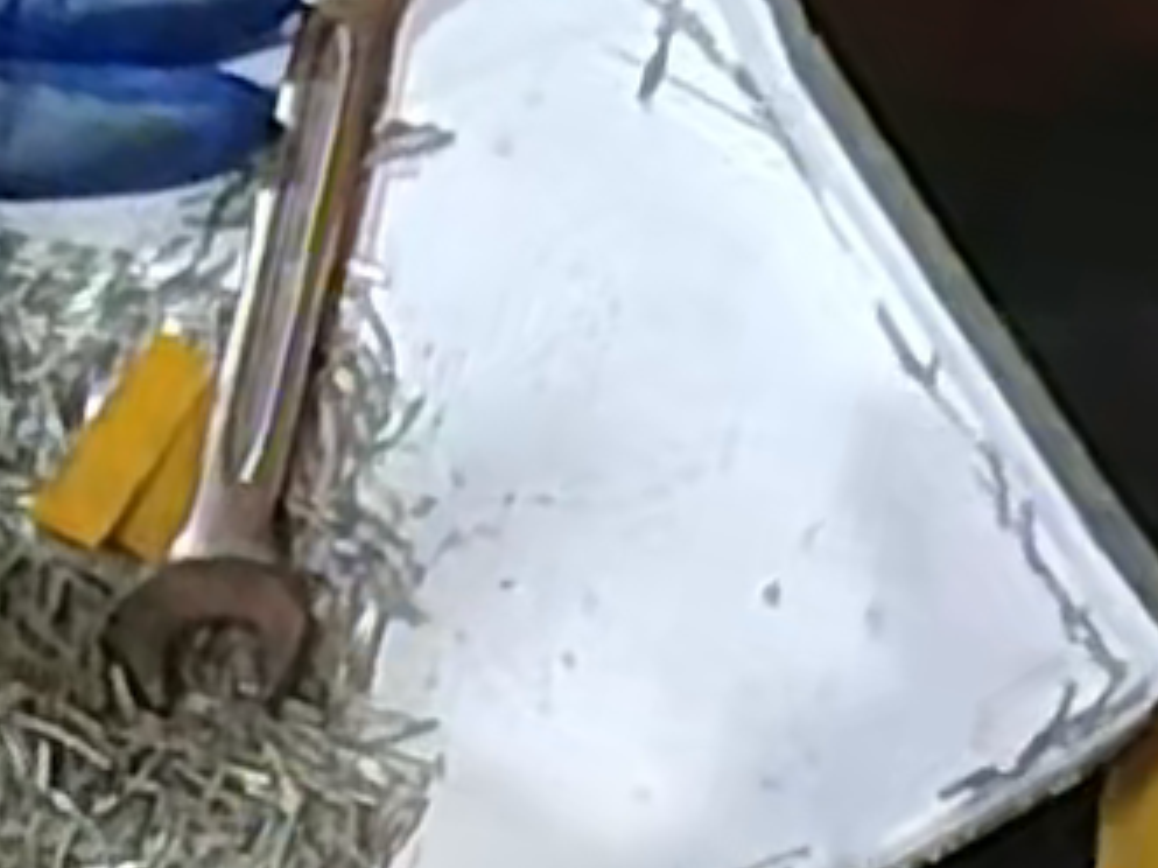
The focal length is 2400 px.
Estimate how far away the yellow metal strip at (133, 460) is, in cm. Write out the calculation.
Edge pixels: (207, 350), (80, 548)
Actual size ≈ 4.3 cm
Size in the image = √((207 − 80)² + (548 − 350)²) = 235 px
Depth = focal length × actual size / size in the image = 2400 × 4.3 / 235 = 43.9 cm
